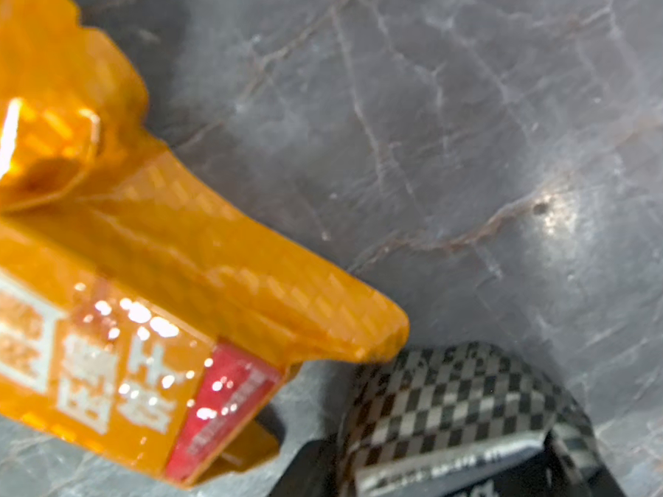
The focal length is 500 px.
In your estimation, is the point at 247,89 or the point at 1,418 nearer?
the point at 247,89

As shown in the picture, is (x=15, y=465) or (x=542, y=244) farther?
(x=15, y=465)

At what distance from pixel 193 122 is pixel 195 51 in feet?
0.033

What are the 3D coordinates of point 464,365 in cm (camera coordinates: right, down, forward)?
(2.5, 2.0, 8.9)

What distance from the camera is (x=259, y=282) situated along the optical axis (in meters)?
0.081

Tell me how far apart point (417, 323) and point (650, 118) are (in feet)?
0.172

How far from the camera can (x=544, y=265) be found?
3.30 inches

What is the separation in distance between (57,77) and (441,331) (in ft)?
0.224

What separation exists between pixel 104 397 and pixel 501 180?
0.067m

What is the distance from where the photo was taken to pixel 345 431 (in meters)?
0.090

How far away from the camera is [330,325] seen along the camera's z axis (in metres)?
0.083

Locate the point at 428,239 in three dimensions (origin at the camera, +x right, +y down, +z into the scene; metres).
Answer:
(0.017, -0.002, 0.084)

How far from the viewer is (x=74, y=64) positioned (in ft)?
0.221

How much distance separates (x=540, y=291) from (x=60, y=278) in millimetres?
73

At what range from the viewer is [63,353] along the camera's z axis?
79mm

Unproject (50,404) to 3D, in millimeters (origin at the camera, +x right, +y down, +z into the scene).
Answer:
(-39, 20, 84)

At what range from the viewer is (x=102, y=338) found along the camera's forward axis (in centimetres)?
7.8

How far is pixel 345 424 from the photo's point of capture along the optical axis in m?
0.091

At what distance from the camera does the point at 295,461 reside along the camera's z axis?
0.280ft
